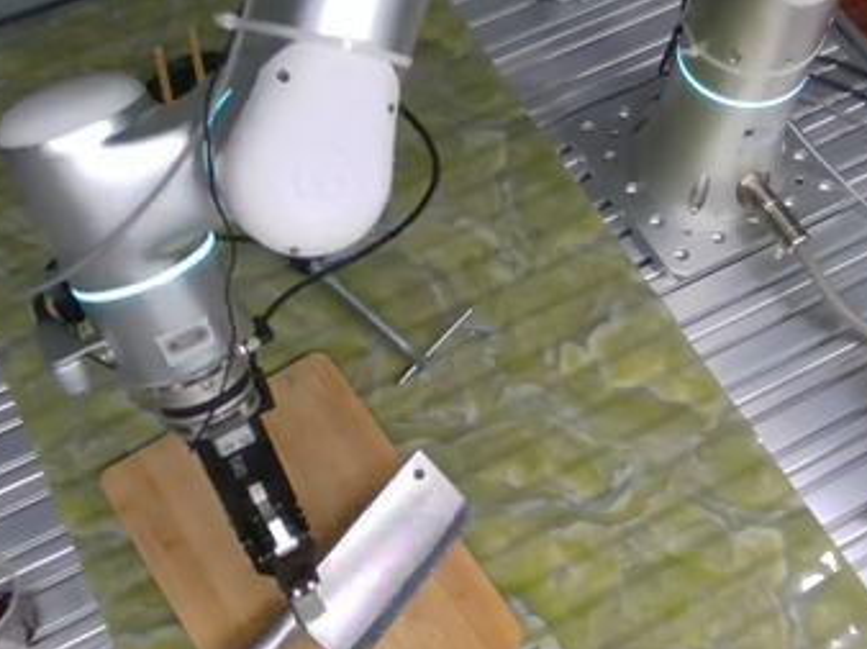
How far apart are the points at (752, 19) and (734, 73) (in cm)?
6.4
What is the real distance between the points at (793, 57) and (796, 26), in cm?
4.1
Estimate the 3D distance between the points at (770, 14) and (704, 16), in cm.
6.7
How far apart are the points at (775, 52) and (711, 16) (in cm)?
6.4
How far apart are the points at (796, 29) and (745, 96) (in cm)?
8.5
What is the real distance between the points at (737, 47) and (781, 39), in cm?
3.7
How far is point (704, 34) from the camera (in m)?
1.041
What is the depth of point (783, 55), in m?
1.027
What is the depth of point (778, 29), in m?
0.998
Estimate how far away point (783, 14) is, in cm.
98.2
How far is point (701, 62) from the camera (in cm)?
106.5
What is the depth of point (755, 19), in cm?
99.2
